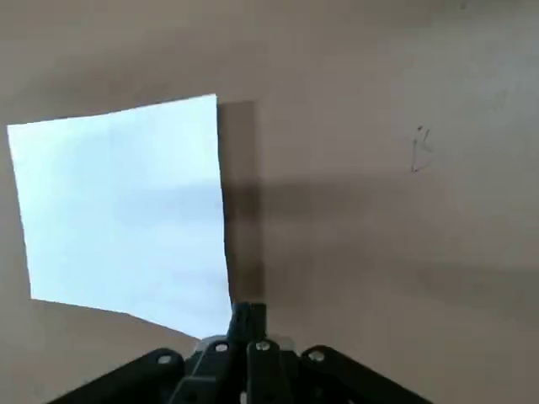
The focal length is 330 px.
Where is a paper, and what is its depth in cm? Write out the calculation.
Pixel: (120, 199)
Endpoints: (111, 113), (141, 317)
Size in pixels = sqrt((141 - 111)**2 + (317 - 113)**2) = 206 px
Real size ~ 20.8 cm
Depth = focal length * real size / size in pixels = 330 * 20.8 / 206 = 33.3 cm
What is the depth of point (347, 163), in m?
0.248
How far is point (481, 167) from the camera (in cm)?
21.7
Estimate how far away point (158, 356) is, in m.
0.103
